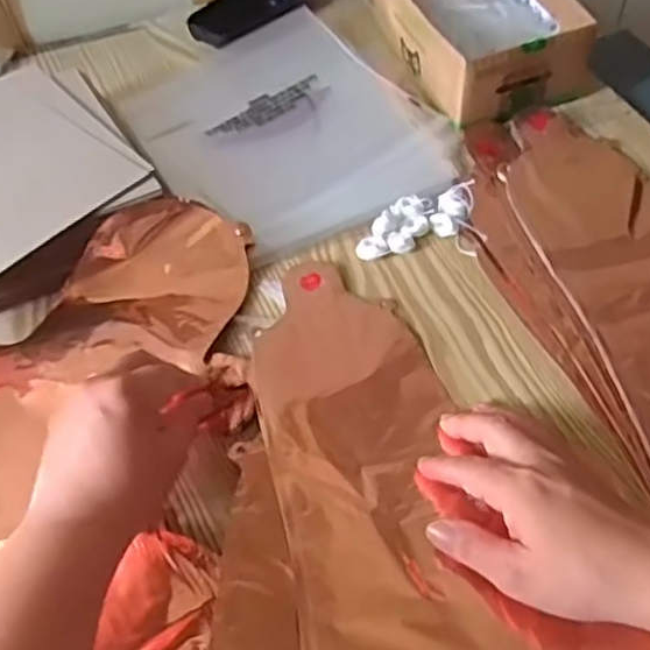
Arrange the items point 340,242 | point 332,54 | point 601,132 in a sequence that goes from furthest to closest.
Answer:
point 332,54 > point 601,132 > point 340,242

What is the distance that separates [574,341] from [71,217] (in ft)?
1.16

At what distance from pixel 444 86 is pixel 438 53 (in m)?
0.03

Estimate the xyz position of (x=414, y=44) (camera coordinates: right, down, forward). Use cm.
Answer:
(8.0, -24.5, 64.8)

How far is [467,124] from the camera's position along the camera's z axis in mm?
633

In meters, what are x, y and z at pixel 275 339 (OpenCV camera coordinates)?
(-0.032, 0.010, 0.499)

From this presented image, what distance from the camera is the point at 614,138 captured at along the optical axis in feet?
2.02

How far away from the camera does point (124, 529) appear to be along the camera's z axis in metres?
0.36

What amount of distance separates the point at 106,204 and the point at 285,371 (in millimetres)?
177

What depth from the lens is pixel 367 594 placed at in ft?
1.29

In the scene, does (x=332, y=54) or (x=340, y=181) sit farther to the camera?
(x=332, y=54)

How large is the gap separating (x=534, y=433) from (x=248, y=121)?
0.38 meters

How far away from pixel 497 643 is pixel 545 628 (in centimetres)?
2.9

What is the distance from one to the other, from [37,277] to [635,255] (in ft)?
1.37

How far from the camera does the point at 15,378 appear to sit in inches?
19.63

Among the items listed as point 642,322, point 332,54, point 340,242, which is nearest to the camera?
point 642,322

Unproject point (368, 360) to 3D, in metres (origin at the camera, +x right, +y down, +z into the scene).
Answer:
(0.030, 0.024, 0.484)

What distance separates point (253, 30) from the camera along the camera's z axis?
72.1 centimetres

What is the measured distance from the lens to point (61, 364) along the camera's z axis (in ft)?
1.65

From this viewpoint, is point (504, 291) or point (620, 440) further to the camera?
point (504, 291)

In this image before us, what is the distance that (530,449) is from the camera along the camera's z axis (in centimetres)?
38.4

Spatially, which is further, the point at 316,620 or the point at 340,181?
the point at 340,181

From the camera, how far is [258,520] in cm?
41.9
